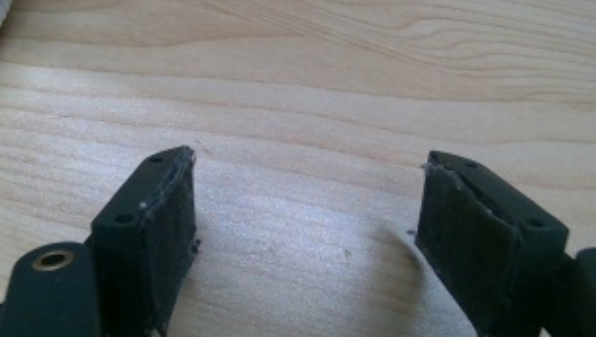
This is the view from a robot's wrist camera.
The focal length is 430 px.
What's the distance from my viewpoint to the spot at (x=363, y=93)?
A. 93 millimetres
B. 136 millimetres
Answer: B. 136 millimetres
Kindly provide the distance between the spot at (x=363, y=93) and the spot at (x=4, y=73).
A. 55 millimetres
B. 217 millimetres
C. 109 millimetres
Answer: C. 109 millimetres
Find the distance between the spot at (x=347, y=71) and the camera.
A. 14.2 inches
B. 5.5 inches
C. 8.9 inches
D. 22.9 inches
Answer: B. 5.5 inches
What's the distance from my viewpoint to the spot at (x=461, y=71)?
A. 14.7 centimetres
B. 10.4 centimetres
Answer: A. 14.7 centimetres
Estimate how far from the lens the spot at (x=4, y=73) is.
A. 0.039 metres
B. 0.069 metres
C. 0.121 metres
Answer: C. 0.121 metres
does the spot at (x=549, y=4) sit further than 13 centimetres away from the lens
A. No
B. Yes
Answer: B. Yes
